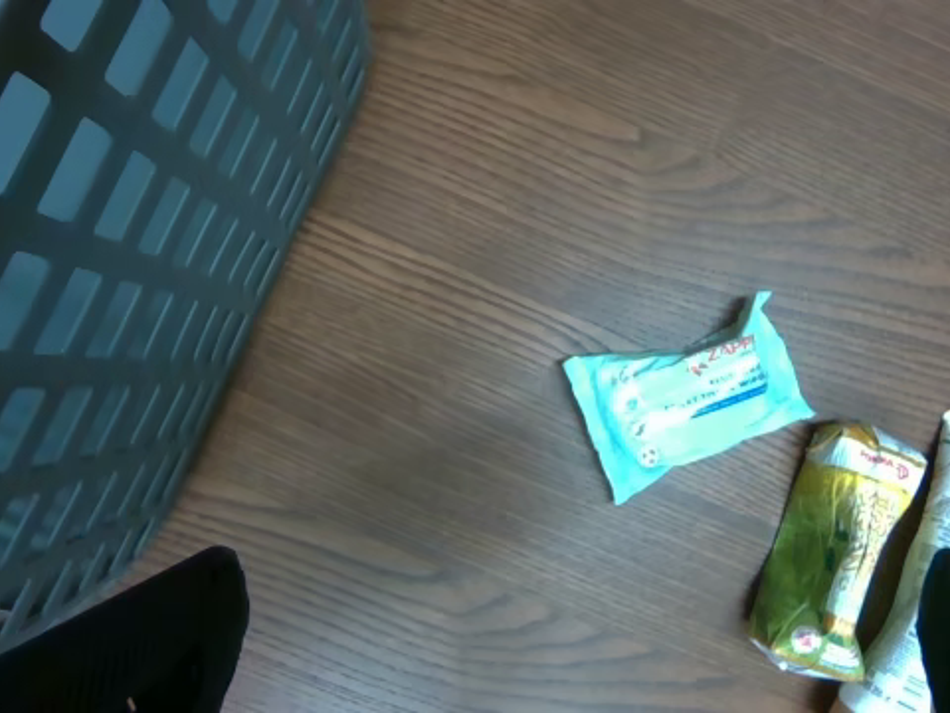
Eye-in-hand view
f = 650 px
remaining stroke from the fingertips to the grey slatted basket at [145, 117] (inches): 5
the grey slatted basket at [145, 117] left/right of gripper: left
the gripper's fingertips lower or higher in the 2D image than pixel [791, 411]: lower
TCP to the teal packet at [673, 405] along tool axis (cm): 23
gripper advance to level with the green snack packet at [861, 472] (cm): 21
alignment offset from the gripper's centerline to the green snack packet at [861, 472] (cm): right by 16, then down by 13
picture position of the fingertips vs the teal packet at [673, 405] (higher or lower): lower
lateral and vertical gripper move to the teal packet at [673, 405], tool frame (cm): right by 5, then down by 10
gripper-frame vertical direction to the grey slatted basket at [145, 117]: up
